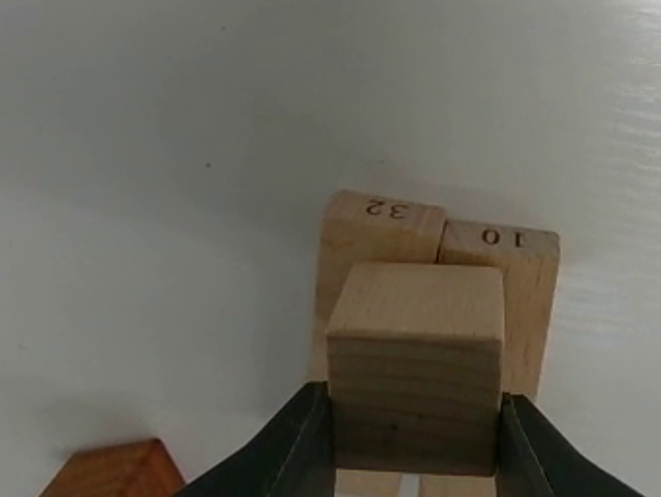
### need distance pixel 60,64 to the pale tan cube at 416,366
10.2 cm

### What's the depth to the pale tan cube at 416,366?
12.9 cm

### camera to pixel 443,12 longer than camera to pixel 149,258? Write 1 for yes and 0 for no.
0

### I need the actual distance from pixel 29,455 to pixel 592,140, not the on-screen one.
17.9 cm

